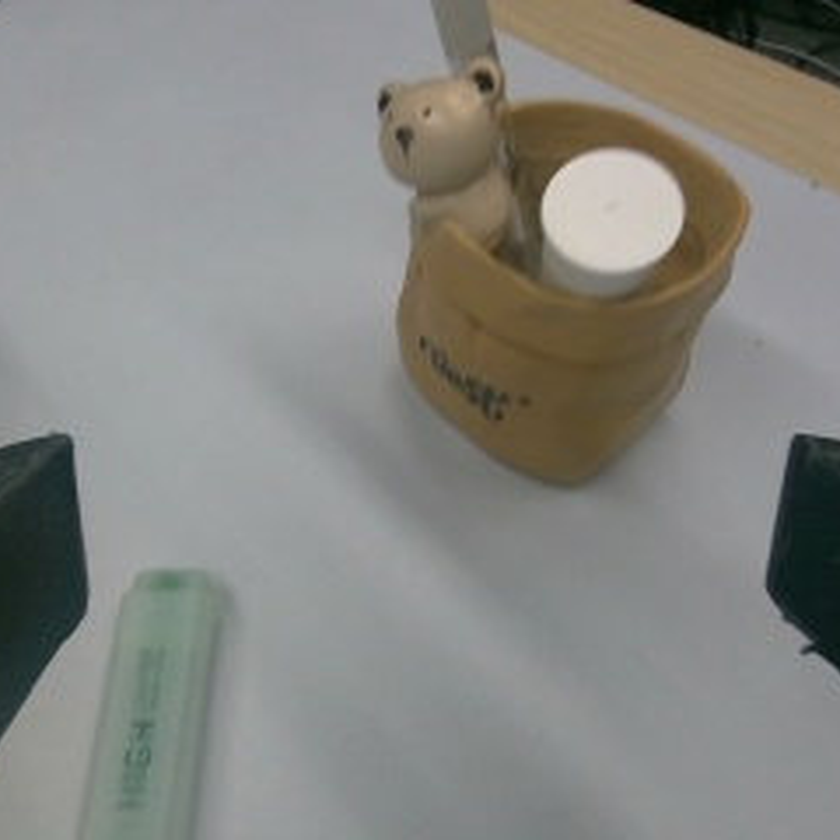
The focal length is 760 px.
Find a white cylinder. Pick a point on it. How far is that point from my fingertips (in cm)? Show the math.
Where the fingertips would meet: pixel (419, 463), depth ~ 11.2 cm
White cylinder: pixel (614, 201), depth ~ 14.9 cm
Ahead = object depth - fingertip depth = 14.9 - 11.2 = 3.7 cm
Right of the fingertips ~ 4.1 cm
Down from the fingertips ~ -4.9 cm
Straight-line distance = sqrt(ahead**2 + right**2 + down**2) = sqrt(3.7**2 + 4.1**2 + (-4.9)**2) = 7.4 cm
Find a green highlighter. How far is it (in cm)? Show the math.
Position in the image: (155, 691)
Opposite edges: (103, 700), (204, 713)
Apparent span = sqrt((204 - 103)**2 + (713 - 700)**2) = 102 px
Actual span ~ 2.5 cm
Depth = focal length * actual span / apparent span = 760 * 2.5 / 102 = 18.6 cm
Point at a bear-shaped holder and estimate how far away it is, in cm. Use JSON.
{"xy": [547, 369], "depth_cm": 18.1}
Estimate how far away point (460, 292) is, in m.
0.183
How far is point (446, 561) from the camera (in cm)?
21.2
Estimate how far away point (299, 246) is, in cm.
29.6
